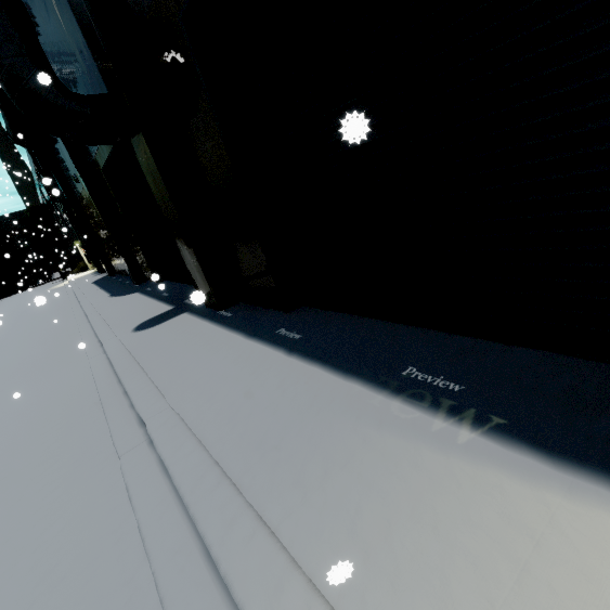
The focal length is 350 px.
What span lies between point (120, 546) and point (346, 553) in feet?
6.92

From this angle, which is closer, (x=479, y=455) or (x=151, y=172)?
(x=479, y=455)

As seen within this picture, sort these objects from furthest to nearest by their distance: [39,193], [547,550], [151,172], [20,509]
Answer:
[39,193] → [151,172] → [20,509] → [547,550]

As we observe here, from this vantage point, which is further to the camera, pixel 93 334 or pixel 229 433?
pixel 93 334

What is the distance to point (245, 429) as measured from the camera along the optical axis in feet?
11.3

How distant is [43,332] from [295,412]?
561 inches

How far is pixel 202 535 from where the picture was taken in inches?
96.8

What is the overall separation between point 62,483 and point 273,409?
8.89 feet

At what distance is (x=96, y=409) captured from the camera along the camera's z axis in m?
5.68

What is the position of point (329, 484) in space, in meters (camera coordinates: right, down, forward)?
(0.19, 1.32, 2.51)

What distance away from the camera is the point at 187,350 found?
6047mm

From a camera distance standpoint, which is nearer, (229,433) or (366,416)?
(366,416)

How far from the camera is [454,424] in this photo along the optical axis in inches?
104

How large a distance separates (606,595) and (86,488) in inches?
177

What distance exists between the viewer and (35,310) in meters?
21.4

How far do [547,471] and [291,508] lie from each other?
1689mm

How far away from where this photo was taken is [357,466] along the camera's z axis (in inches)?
102

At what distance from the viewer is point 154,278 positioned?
8.30 m

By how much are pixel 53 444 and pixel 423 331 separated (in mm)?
5332

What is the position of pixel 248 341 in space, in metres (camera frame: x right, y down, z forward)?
(-0.89, 0.60, 5.57)

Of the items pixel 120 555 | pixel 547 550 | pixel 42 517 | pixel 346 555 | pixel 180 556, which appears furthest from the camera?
pixel 42 517

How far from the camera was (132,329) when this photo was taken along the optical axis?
8.61m

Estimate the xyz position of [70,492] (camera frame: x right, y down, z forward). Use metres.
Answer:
(-2.57, 2.07, 3.86)
